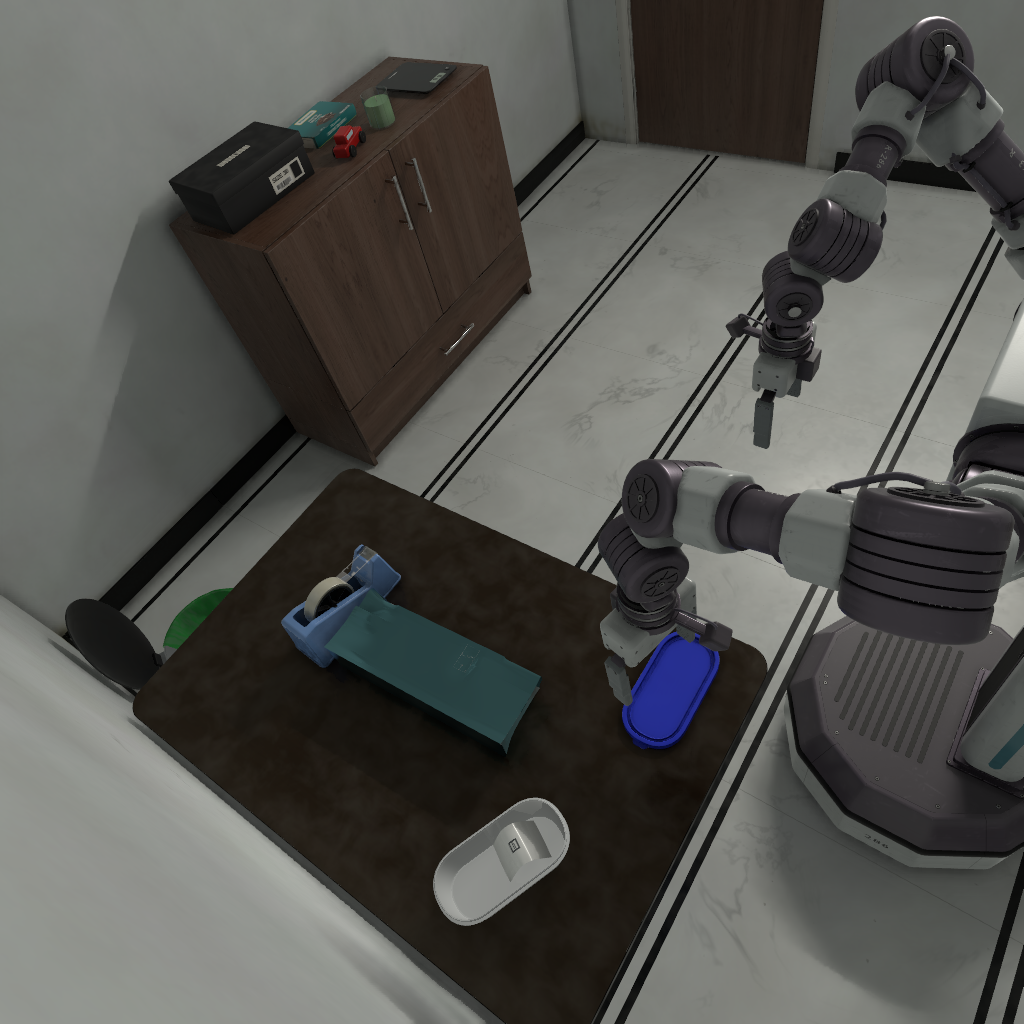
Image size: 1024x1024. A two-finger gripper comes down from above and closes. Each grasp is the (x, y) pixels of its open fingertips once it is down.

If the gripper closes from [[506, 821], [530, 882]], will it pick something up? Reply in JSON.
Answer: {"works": true}

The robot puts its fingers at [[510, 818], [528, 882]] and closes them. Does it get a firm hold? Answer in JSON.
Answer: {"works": true}

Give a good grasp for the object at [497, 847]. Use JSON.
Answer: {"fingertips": [[495, 831], [545, 867]]}

